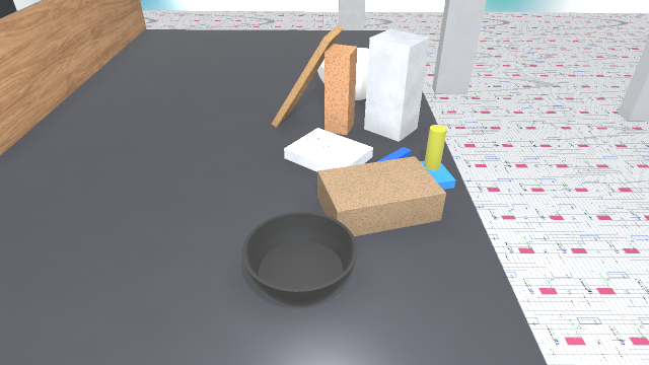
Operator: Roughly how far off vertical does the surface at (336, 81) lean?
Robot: 0 deg.
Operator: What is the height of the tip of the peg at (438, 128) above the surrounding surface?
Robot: 6.6cm.
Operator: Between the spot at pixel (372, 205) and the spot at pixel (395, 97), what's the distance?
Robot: 25.9cm.
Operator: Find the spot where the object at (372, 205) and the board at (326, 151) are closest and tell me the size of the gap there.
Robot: 3.0cm.
